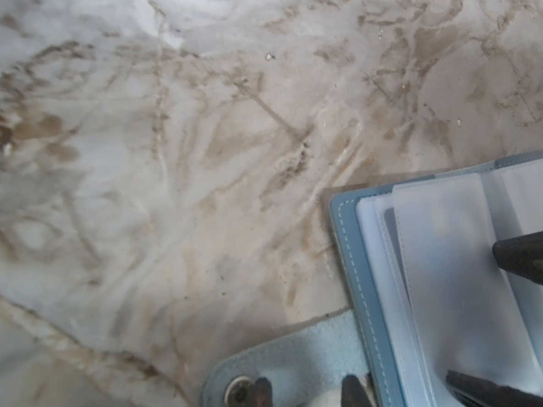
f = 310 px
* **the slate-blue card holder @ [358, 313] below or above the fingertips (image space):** above
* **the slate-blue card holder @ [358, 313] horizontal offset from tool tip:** 2 centimetres right
